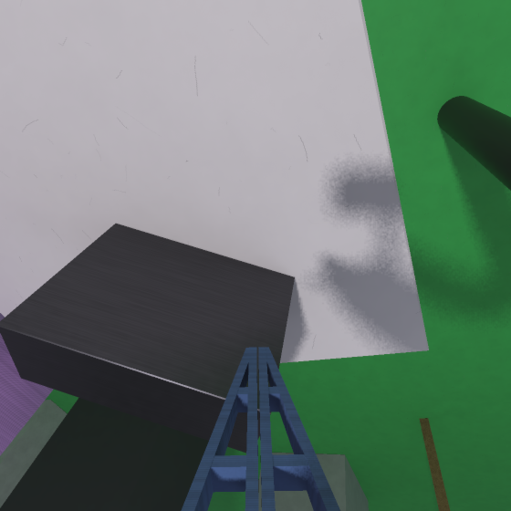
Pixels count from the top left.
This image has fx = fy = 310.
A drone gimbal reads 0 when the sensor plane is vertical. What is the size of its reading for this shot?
53 deg
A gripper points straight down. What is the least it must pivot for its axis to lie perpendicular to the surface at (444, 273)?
0 deg
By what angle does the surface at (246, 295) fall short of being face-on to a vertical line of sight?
90 deg
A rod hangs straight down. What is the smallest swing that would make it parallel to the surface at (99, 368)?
90 deg
